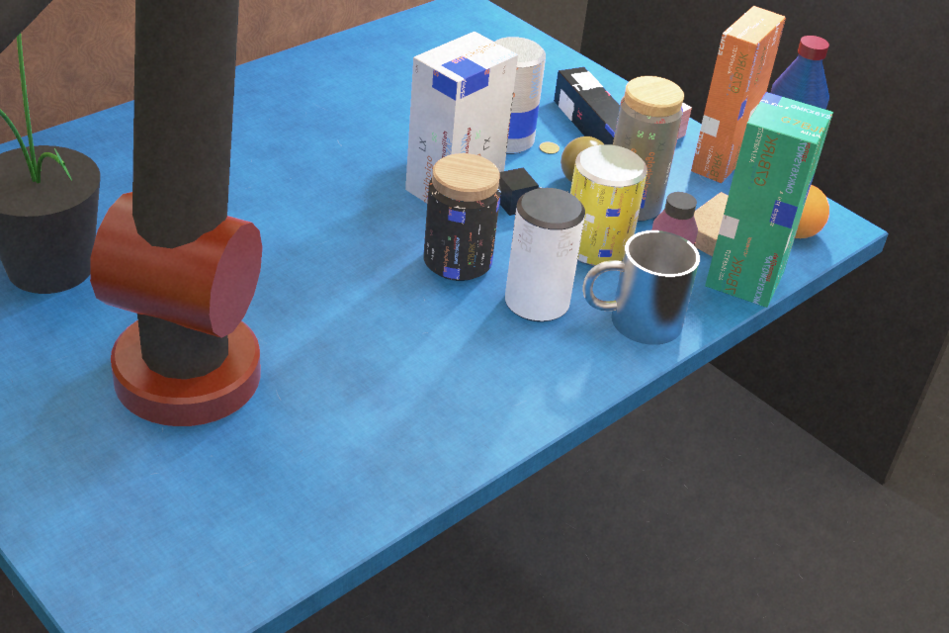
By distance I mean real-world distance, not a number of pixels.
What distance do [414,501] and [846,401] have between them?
1.096 metres

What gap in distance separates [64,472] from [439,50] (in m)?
0.574

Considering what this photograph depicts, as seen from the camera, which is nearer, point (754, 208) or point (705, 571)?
point (754, 208)

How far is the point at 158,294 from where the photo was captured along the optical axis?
41.11 inches

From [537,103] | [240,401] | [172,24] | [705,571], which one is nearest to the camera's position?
[172,24]

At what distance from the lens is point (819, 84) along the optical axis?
4.486ft

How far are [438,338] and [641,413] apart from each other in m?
0.892

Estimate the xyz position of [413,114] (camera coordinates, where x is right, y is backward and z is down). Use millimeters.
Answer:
(-65, -1362, -215)

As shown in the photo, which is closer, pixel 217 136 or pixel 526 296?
pixel 217 136

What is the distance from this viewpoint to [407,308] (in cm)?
127.4

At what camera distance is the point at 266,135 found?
1.489m

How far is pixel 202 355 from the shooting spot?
3.643 ft

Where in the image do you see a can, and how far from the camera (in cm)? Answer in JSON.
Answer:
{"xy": [544, 253], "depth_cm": 121.5}

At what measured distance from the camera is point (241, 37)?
158.5 centimetres

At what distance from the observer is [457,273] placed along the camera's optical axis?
1300 millimetres

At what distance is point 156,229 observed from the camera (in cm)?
103.1

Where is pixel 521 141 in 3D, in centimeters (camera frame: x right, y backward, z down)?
(5.5, -149.2, -20.4)

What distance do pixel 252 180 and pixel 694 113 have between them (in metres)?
0.831
